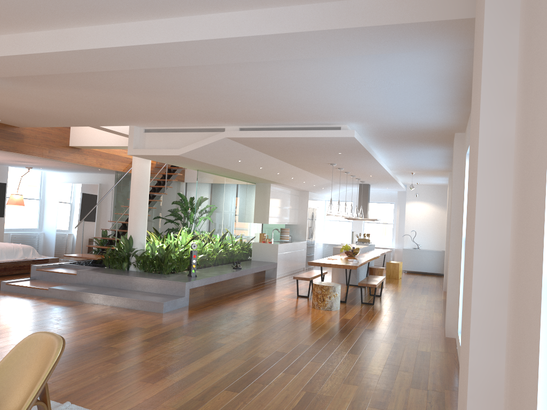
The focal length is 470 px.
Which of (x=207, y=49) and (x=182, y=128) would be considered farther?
(x=182, y=128)

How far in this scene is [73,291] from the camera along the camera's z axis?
7252 millimetres

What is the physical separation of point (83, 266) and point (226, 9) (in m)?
6.79

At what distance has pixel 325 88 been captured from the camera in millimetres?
4542

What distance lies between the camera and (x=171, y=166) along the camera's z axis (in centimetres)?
1164

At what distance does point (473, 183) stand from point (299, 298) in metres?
6.85

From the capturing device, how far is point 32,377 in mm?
2469

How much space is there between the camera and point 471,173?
2.23 meters

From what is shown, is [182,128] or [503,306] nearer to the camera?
[503,306]

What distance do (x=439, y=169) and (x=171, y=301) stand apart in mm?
6585

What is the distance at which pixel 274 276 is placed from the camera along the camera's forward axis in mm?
11372

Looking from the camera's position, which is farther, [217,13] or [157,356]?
[157,356]

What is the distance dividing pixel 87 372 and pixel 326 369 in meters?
2.19

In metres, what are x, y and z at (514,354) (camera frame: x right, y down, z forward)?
(0.80, 0.50, 1.57)

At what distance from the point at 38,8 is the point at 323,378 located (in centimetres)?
376

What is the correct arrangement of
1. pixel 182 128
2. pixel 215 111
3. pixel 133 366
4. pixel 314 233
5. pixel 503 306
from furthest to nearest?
pixel 314 233, pixel 182 128, pixel 215 111, pixel 133 366, pixel 503 306

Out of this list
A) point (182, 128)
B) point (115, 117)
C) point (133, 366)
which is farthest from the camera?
point (182, 128)

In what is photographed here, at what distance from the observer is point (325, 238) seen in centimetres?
1630

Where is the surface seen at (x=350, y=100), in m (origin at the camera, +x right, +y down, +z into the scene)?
(0.80, -1.09, 4.91)

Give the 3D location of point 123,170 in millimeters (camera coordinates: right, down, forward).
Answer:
(-3320, -772, 10459)

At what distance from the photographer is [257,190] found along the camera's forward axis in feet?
38.1

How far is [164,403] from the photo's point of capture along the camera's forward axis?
11.7 feet

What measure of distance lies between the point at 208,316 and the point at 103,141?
4.01 m
